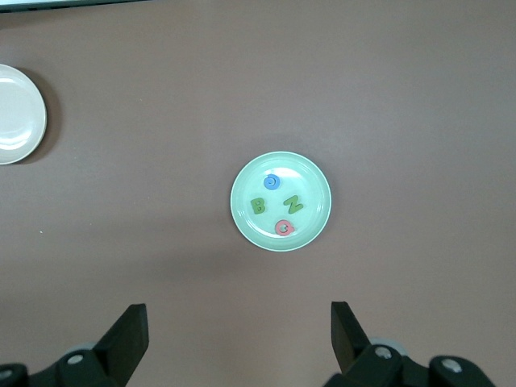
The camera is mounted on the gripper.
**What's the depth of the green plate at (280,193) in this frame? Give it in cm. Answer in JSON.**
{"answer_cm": 63.3}

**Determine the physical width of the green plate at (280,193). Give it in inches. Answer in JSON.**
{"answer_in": 7.7}

